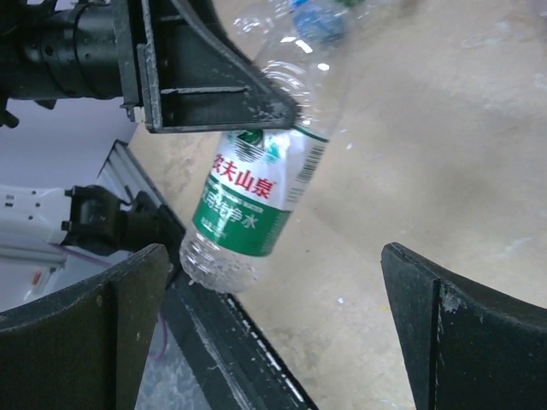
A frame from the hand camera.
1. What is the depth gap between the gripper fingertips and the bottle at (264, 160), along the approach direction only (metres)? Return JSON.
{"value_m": 0.086}
